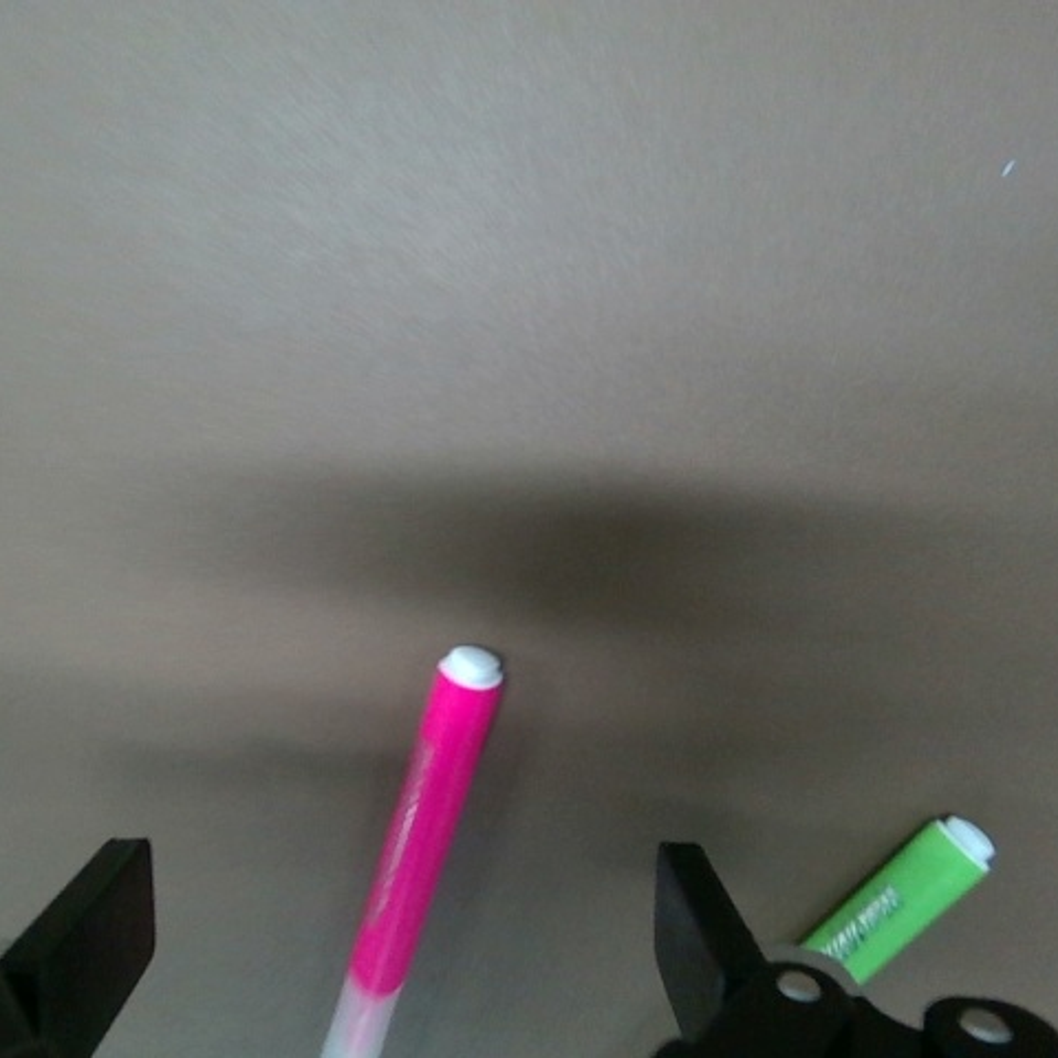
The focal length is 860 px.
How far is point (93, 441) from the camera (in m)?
0.202
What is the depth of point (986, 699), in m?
0.207
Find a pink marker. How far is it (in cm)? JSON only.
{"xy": [415, 843], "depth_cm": 21.2}
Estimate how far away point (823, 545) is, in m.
0.200
